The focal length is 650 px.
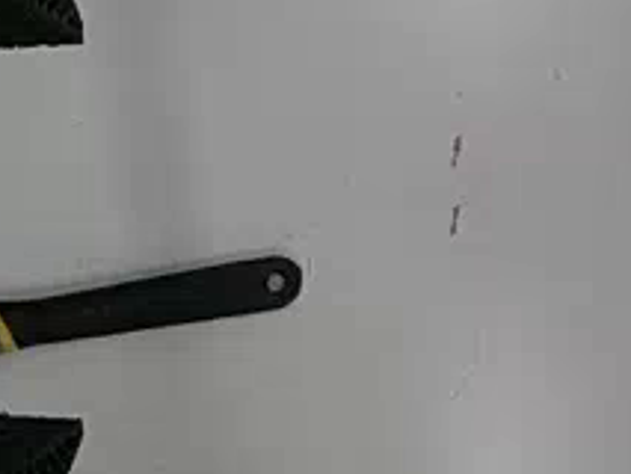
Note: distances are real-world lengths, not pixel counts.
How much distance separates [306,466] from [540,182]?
0.660 feet

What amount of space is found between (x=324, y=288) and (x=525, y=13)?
18.8 cm

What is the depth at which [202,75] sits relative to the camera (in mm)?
291

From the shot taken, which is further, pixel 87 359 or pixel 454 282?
pixel 454 282

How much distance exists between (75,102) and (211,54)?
0.208 feet

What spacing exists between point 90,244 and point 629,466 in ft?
1.16

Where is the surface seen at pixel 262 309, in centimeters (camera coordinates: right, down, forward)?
(-2.5, 3.4, 30.3)

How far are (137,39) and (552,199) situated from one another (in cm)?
23.9

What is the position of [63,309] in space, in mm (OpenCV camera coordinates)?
(-106, 30, 270)

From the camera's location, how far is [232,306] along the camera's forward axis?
29.7 cm

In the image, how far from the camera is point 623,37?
37.4 centimetres

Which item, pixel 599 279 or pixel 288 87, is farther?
pixel 599 279

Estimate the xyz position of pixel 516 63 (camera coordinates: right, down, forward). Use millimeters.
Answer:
(110, -95, 350)

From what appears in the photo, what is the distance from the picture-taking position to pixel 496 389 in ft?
1.19

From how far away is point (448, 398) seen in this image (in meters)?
0.35

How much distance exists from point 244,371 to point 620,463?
0.26 meters

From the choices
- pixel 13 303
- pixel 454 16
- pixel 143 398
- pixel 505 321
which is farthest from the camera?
pixel 505 321

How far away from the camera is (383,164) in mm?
327

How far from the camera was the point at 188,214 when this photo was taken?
0.29 m

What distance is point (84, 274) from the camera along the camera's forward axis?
0.918 feet

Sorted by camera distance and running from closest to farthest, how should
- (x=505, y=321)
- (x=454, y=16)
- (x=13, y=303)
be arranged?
(x=13, y=303) → (x=454, y=16) → (x=505, y=321)

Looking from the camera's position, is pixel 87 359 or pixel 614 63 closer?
pixel 87 359

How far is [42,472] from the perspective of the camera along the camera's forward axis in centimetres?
15.6
